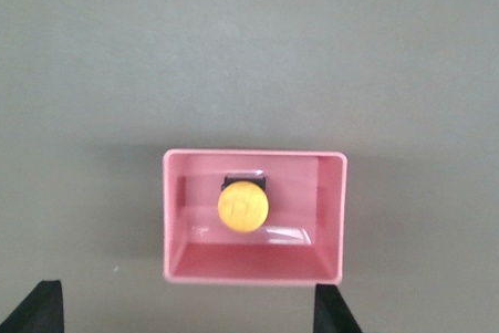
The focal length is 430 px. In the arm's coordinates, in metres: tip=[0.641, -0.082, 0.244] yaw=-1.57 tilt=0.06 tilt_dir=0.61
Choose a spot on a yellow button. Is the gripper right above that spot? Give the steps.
Yellow button: at (243, 206)
Where the gripper would land: (216, 184)
Offset right in the image ≈ 0.024 m
Offset up in the image ≈ -0.003 m
Image right, in the arm's axes = (cos(yaw), sin(yaw)) = (cos(-1.57), sin(-1.57)) = (0.001, -1.000)
Image up, in the arm's axes = (-sin(yaw), cos(yaw)) = (1.000, 0.001)
Move = offset right × image right + offset up × image up = 0.024 × (0.001, -1.000) + (-0.003) × (1.000, 0.001) = (-0.003, -0.024) m
New position = tip + move = (0.641, -0.082) + (-0.003, -0.024) = (0.638, -0.106) m
Length of the move = √((-0.003)² + (-0.024)²) = 0.024 m
Lined up (within 0.02 m)? 0.024 ≥ 0.02, so no
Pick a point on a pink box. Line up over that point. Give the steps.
Pink box: at (298, 247)
Where the gripper would land: (216, 184)
Offset right in the image ≈ 0.077 m
Offset up in the image ≈ -0.061 m
Image right, in the arm's axes = (cos(yaw), sin(yaw)) = (cos(-1.57), sin(-1.57)) = (0.001, -1.000)
Image up, in the arm's axes = (-sin(yaw), cos(yaw)) = (1.000, 0.001)
Move = offset right × image right + offset up × image up = 0.077 × (0.001, -1.000) + (-0.061) × (1.000, 0.001) = (-0.061, -0.077) m
New position = tip + move = (0.641, -0.082) + (-0.061, -0.077) = (0.580, -0.159) m
Length of the move = √((-0.061)² + (-0.077)²) = 0.098 m
Already lined up (within 0.02 m)? 0.098 ≥ 0.02, so no
